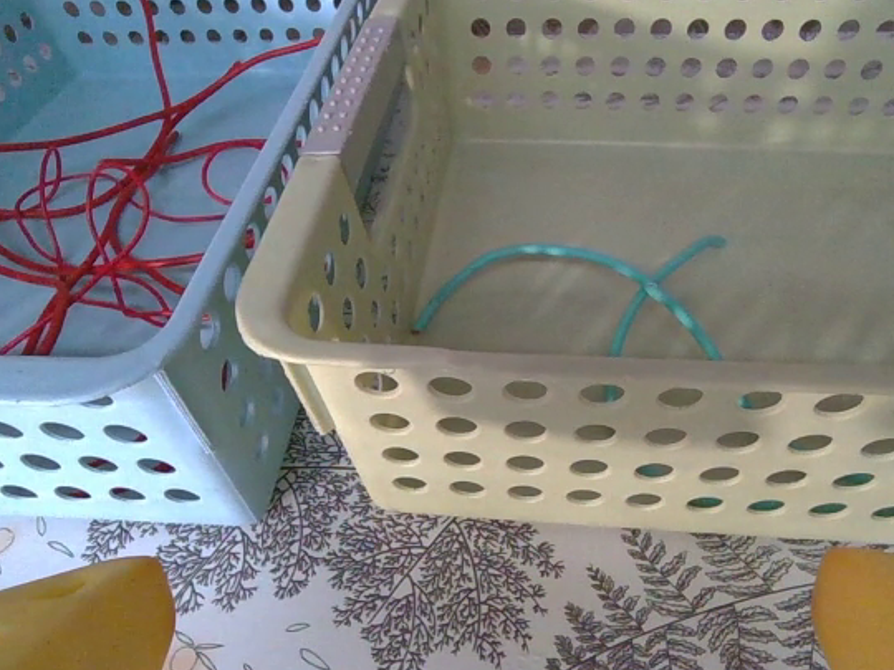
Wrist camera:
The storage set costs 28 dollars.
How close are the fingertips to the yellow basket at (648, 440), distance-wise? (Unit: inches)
approx. 2.2 inches

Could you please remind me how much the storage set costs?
The storage set costs 28 dollars.

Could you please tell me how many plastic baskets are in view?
There are two plastic baskets in view.

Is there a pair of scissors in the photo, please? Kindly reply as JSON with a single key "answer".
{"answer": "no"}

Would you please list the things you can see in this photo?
I can see a light blue basket, a cream basket, red cords, a green cord-like piece, a plant-patterned surface and two orange gripper fingertips.

